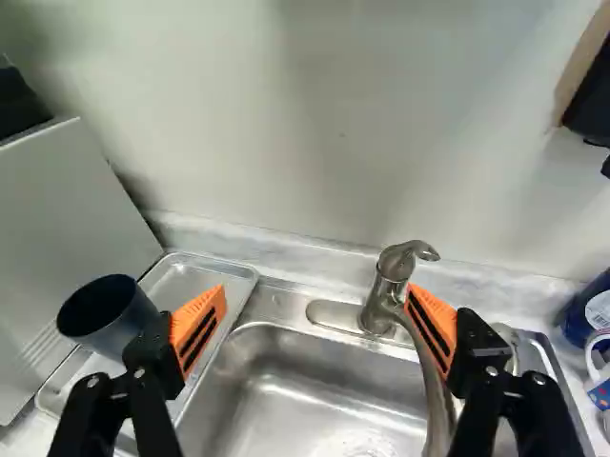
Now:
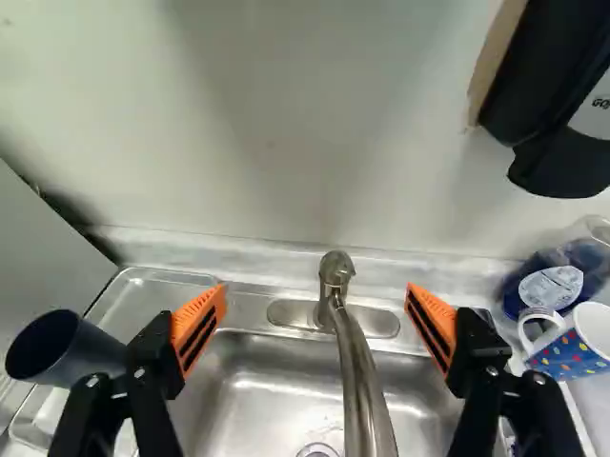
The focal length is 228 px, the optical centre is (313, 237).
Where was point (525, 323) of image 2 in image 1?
[593, 349]
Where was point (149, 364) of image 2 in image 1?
on the gripper
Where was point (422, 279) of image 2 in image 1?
[475, 293]
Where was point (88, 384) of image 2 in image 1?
on the gripper
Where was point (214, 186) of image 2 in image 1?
[275, 175]
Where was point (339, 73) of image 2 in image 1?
[428, 65]
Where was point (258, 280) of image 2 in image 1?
[299, 278]
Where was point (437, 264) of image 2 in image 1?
[493, 277]
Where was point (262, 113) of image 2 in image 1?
[341, 103]
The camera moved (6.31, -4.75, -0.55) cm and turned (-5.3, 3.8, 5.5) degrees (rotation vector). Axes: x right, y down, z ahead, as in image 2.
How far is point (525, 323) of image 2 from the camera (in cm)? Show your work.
Same point in image 1: (593, 349)
Lens distortion: too large to triangulate
Depth by eye ~ 40.4 cm
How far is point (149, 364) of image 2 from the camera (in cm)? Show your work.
Same point in image 1: it moves with the camera, so can't triangulate
Depth by eye ~ 10.5 cm
